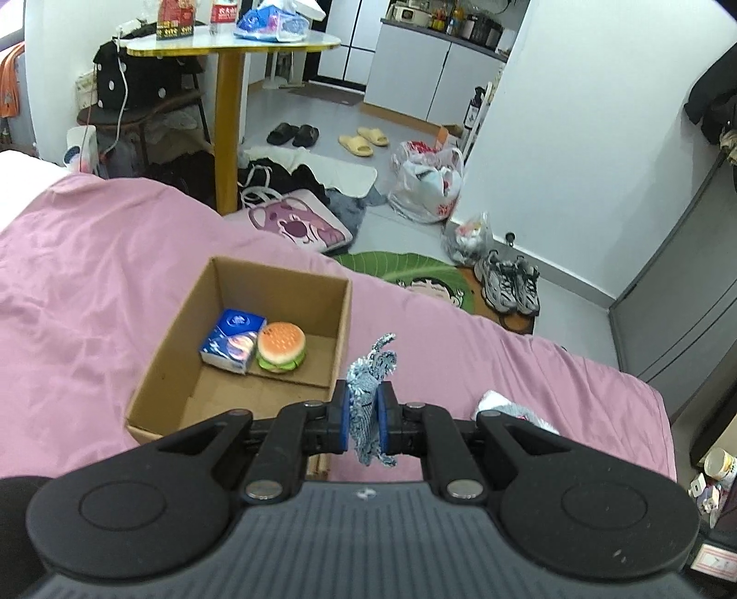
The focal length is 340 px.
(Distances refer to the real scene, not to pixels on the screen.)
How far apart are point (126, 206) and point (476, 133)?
4.213 ft

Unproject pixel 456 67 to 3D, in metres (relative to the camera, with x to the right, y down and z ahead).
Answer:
(0.578, -1.504, 1.709)

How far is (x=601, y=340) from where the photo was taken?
115.5 centimetres

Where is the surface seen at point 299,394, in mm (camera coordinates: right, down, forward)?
(-64, 86, 327)

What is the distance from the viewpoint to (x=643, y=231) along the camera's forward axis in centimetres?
100.4

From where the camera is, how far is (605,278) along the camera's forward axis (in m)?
1.216

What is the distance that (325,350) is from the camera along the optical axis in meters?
0.362

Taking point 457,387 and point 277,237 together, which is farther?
point 277,237

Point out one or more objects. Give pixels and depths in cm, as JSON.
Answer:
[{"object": "denim toy", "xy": [369, 373], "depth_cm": 14.1}, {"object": "box", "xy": [184, 369], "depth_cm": 28.1}]

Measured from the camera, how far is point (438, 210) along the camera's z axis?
4.190 feet

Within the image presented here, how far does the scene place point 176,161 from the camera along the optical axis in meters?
1.067

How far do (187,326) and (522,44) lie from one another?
1.229 m

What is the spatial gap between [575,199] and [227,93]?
1.212 metres

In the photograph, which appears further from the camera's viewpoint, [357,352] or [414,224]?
[414,224]

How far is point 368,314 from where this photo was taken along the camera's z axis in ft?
1.360

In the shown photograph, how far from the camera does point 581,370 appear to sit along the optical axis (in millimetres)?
407

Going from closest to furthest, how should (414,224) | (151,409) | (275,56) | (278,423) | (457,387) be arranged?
(278,423)
(151,409)
(457,387)
(414,224)
(275,56)

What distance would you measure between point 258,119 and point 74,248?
1.751 m
